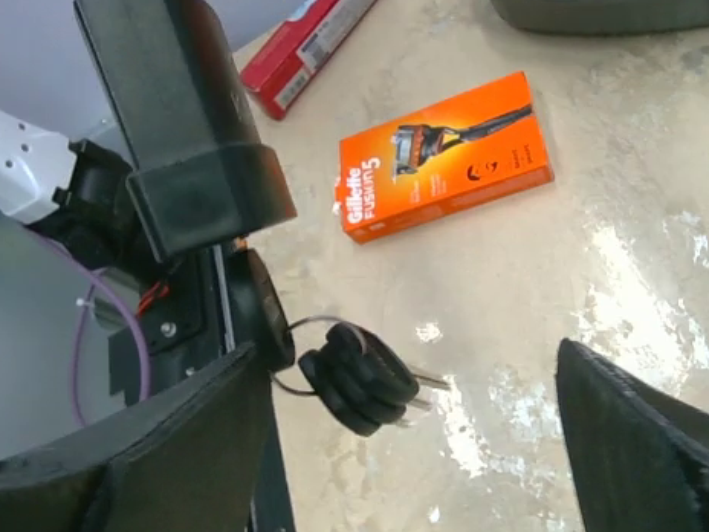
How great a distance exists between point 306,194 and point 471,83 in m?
0.185

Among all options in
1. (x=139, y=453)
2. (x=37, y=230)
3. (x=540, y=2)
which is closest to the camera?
(x=139, y=453)

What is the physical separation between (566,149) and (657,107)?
74 mm

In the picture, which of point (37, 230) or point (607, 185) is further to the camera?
point (37, 230)

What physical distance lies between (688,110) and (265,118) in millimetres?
421

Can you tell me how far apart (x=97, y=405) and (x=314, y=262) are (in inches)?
9.99

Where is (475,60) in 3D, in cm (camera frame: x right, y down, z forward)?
(11.3, -19.0, 55.1)

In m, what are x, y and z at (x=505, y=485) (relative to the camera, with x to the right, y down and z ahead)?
(0.098, 0.144, 0.382)

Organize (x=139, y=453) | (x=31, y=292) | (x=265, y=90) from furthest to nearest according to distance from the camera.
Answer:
(x=31, y=292) > (x=265, y=90) > (x=139, y=453)

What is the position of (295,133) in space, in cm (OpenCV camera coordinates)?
(-5.9, -13.5, 62.9)

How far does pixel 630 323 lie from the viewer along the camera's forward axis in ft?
1.257

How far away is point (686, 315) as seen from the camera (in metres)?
0.367

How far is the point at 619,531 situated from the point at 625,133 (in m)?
0.409

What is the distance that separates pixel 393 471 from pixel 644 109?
0.332m

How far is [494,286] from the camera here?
0.446 m

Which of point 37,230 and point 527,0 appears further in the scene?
point 37,230

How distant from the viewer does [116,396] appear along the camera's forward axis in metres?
0.586

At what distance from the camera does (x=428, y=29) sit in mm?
599

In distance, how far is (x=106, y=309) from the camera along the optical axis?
2.119 feet

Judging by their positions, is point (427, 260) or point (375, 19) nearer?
point (427, 260)

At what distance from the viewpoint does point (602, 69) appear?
47.8cm

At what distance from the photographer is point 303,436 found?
47.5cm

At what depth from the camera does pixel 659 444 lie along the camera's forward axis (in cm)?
8.1
